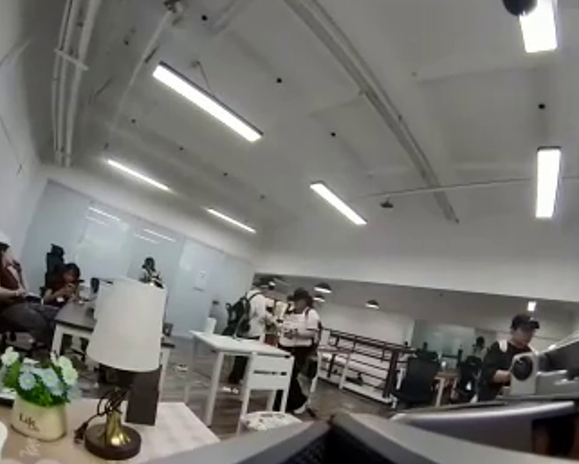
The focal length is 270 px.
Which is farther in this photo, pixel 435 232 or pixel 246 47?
pixel 435 232

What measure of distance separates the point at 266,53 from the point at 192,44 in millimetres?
756

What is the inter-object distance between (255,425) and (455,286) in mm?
3635

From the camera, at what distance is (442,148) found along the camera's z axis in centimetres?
291.8

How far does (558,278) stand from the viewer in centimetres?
273.7

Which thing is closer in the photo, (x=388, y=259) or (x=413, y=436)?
(x=413, y=436)

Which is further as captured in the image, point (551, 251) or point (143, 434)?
point (551, 251)

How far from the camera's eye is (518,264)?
318.4 centimetres

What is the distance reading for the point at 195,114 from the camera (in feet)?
12.022

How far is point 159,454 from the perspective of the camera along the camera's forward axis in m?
0.470

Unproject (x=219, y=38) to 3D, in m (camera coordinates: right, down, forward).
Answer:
(-0.707, -1.892, 2.455)

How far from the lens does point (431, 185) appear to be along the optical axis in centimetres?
349.4

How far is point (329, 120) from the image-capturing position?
3.197 meters

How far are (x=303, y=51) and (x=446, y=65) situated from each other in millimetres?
1266

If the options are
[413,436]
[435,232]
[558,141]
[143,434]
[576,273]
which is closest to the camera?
[413,436]

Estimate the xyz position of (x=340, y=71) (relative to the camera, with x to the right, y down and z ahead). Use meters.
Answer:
(0.451, -1.575, 2.506)

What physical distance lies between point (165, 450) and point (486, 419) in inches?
27.66

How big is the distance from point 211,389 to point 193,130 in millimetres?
3550

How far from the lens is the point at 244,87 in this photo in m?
3.040

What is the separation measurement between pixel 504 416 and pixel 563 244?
4734mm

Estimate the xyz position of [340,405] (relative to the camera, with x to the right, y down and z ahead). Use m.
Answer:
(0.640, 2.290, 3.092)

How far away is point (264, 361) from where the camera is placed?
1.667 metres

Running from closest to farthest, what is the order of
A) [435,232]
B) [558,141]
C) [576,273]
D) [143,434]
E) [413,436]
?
1. [413,436]
2. [143,434]
3. [558,141]
4. [576,273]
5. [435,232]
